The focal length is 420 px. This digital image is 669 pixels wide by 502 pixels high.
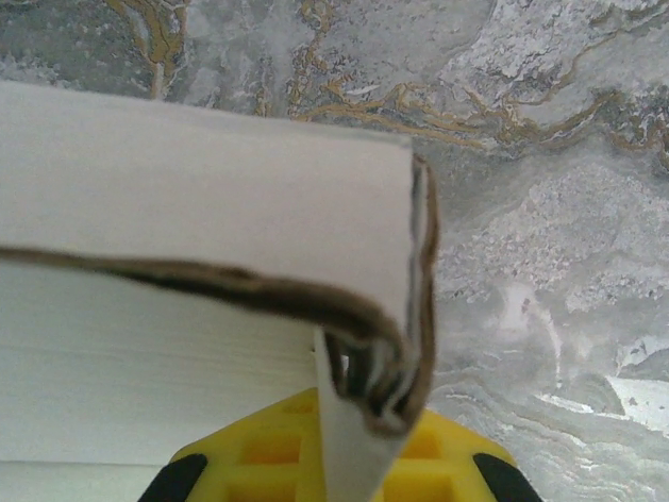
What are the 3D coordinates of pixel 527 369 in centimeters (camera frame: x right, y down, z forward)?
(7.1, 4.4, 15.2)

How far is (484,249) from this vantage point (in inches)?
5.72

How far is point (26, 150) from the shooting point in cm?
10.7

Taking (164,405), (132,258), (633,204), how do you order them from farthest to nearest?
(633,204), (164,405), (132,258)

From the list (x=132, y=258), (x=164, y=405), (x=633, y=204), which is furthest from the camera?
(x=633, y=204)

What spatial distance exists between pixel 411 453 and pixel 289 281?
0.163ft

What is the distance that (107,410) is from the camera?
0.128 meters

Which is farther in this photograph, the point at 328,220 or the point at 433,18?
the point at 433,18

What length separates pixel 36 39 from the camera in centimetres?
12.2

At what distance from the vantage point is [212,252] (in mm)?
103

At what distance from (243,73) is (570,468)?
0.610ft

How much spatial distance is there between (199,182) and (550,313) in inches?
5.06

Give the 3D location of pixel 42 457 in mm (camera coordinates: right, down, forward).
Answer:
(-92, 65, 130)

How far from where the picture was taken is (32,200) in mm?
102

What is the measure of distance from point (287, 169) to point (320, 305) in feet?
0.128

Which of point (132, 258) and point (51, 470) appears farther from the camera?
point (51, 470)

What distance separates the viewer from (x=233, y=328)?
125 millimetres

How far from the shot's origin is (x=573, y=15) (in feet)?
0.464

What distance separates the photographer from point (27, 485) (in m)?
0.133

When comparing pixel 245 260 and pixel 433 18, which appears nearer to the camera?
pixel 245 260

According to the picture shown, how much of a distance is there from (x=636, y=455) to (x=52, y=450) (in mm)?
210

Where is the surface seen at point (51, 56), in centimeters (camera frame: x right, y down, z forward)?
(-8.5, -5.8, 12.3)

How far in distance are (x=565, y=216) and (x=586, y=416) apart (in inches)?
3.04
